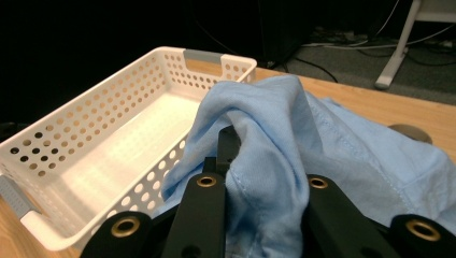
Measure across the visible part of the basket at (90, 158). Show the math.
Actual size ≈ 28.0 cm
Edges: (17, 214), (254, 69)
Size in the image = √((254 − 17)² + (214 − 69)²) = 278 px
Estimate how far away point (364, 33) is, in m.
1.752
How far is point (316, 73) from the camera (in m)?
1.502
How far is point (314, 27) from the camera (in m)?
1.874
